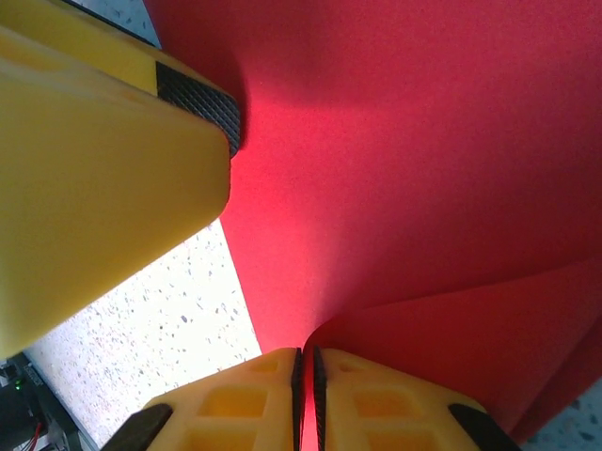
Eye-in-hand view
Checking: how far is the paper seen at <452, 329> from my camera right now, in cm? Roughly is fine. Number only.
7
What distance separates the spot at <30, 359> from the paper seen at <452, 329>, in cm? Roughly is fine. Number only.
49
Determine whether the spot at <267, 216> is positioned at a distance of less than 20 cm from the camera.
Yes
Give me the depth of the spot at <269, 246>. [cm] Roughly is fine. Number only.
10
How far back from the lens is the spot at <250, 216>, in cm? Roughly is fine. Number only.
10
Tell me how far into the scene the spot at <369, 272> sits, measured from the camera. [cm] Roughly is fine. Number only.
8
